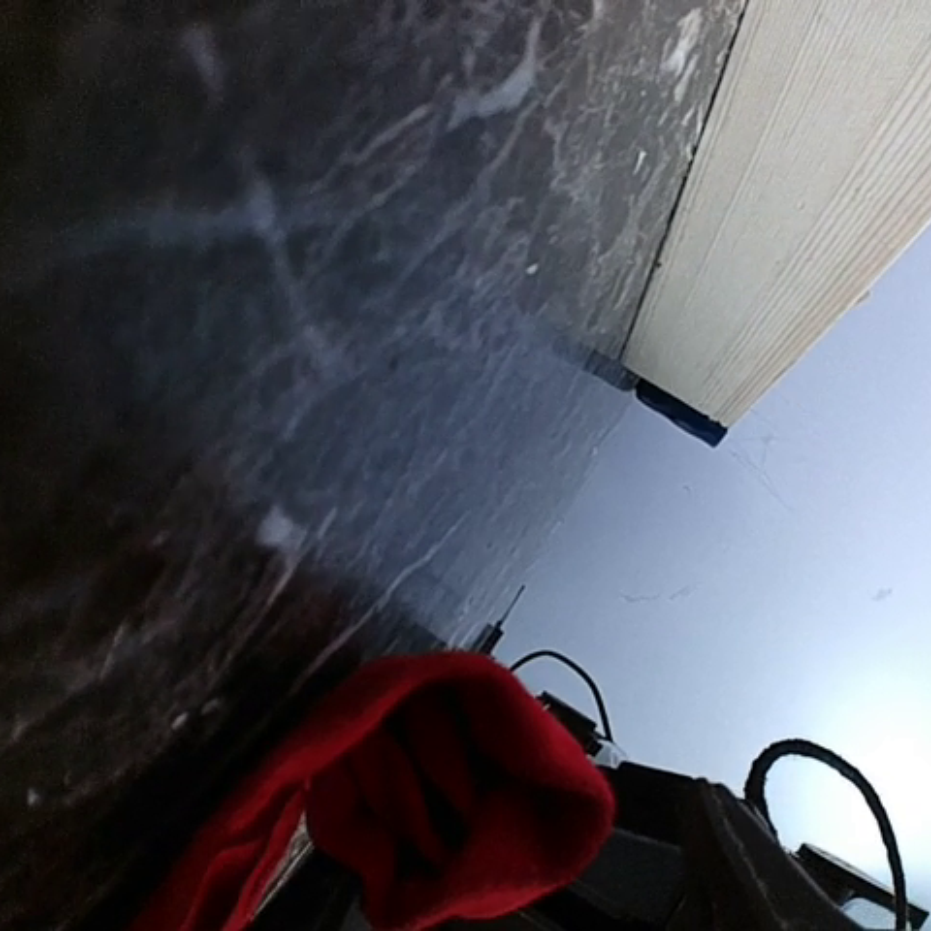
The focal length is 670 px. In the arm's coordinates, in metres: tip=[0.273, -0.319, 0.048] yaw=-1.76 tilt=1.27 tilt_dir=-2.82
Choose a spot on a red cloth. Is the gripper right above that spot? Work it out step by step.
Red cloth: at (429, 774)
Spot straight below the gripper: (526, 804)
Error right in the image ≈ -0.005 m
Error up in the image ≈ -0.005 m, ignoring height (the point only appears above the landing spot because of the viewpoint)
Image right, in the arm's axes = (cos(yaw), sin(yaw)) = (cos(-1.76), sin(-1.76)) = (-0.188, -0.982)
Image up, in the arm's axes = (-sin(yaw), cos(yaw)) = (0.982, -0.188)
Move = error right × image right + error up × image up = -0.005 × (-0.188, -0.982) + (-0.005) × (0.982, -0.188) = (-0.004, 0.006) m
New position = tip + move = (0.273, -0.319) + (-0.004, 0.006) = (0.269, -0.313) m
Length of the move = √((-0.004)² + 0.006²) = 0.007 m
Lined up (within 0.02 m)? 0.007 < 0.02, so yes
